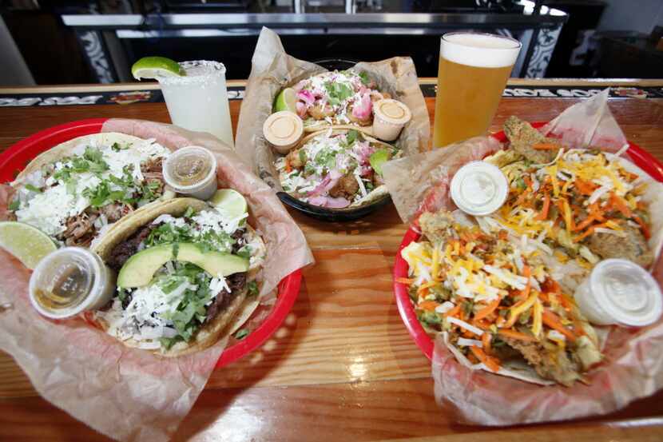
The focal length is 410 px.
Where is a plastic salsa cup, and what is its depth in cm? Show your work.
Pixel: (70, 283)
Edges: (29, 293), (114, 272)
Size in the image = √((114 − 29)² + (293 − 272)²) = 88 px
Real size ≈ 6.8 cm
Depth = focal length × real size ÷ size in the image = 410 × 6.8 ÷ 88 = 31.7 cm
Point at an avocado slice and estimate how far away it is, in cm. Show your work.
Pixel: (184, 253)
Edges: (121, 269), (247, 260)
Size in the image = √((247 − 121)² + (269 − 260)²) = 126 px
Real size ≈ 10.3 cm
Depth = focal length × real size ÷ size in the image = 410 × 10.3 ÷ 126 = 33.5 cm
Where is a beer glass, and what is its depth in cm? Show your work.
Pixel: (470, 83)
Edges: (446, 145), (489, 33)
Size in the image = √((489 − 446)² + (145 − 33)²) = 120 px
Real size ≈ 13.2 cm
Depth = focal length × real size ÷ size in the image = 410 × 13.2 ÷ 120 = 45.1 cm
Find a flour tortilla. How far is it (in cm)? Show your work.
Pixel: (208, 329)
Edges: (131, 214), (222, 336)
Size in the image = √((222 − 131)² + (336 − 214)²) = 152 px
Real size ≈ 13.0 cm
Depth = focal length × real size ÷ size in the image = 410 × 13.0 ÷ 152 = 35.1 cm
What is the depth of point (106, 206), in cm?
39.2
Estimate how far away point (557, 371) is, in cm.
28.0
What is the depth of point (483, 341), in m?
0.304
